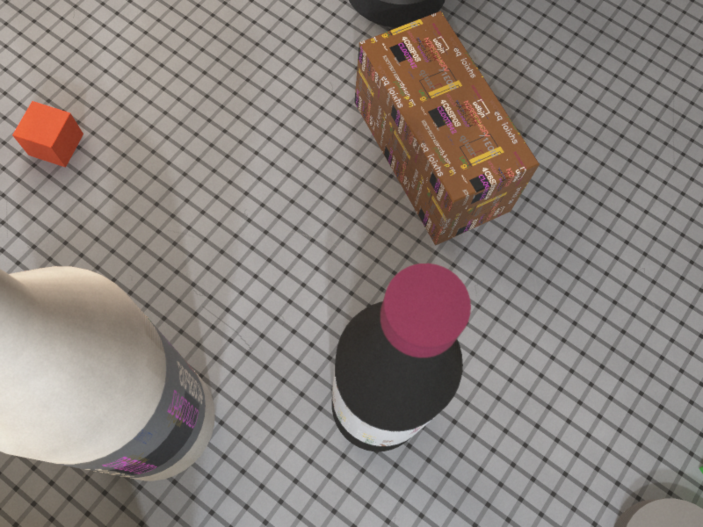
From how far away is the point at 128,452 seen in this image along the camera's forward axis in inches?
12.29

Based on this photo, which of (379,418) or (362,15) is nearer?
(379,418)

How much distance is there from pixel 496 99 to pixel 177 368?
0.870 feet

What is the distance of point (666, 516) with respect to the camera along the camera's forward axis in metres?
0.421

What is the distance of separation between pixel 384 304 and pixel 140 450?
0.155 m

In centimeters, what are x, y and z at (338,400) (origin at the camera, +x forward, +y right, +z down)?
(36.2, -0.7, 7.2)

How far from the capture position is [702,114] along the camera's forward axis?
54.3cm

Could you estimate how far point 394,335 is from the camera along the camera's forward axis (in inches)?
9.45

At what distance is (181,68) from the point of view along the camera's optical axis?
0.538m

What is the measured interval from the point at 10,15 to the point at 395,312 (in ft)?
1.547

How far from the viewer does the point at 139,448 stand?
0.318 meters

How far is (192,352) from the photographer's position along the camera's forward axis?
463 mm

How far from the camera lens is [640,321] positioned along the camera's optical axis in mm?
483

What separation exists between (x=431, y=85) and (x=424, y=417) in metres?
0.233

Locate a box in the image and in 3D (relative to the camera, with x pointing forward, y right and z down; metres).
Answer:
[441,127], at (0.444, 0.058, -0.087)

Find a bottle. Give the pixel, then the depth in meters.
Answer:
(401, 358), 0.260 meters

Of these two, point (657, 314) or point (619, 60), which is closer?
point (657, 314)

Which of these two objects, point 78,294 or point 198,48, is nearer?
point 78,294

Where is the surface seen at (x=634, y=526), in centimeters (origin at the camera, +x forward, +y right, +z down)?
(41.9, 17.1, 15.8)
